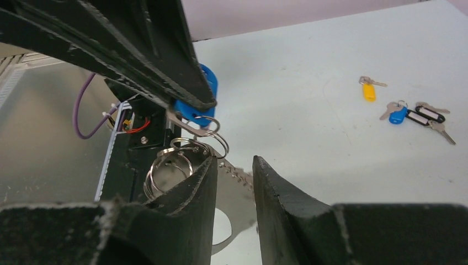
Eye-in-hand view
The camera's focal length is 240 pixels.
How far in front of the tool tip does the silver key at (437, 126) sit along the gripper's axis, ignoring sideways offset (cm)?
19.0 cm
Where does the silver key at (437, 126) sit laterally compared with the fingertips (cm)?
Right by 35.5 cm
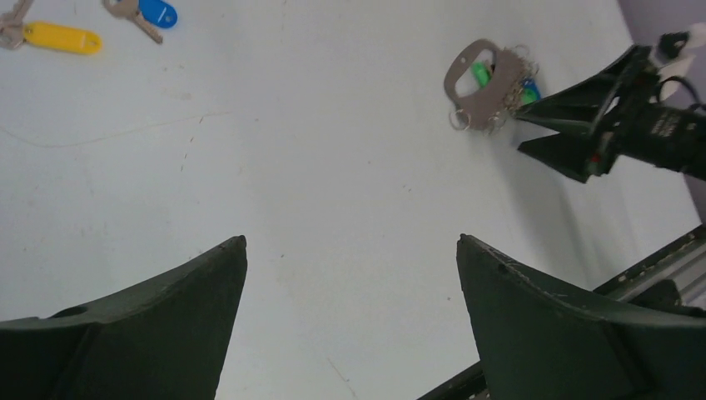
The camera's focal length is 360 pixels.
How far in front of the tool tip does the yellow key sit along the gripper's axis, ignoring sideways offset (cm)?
19.5 cm
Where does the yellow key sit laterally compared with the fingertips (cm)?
Left by 22.3 cm
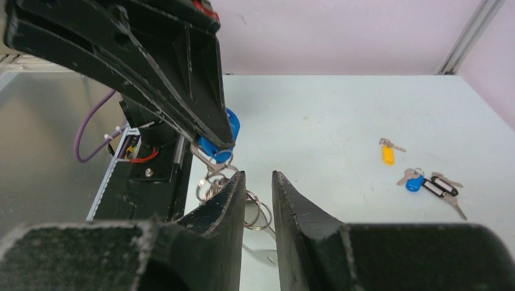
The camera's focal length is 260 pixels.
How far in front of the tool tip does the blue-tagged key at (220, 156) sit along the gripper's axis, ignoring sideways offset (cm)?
1.5 cm
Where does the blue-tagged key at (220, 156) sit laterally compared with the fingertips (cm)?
Left by 2.3 cm
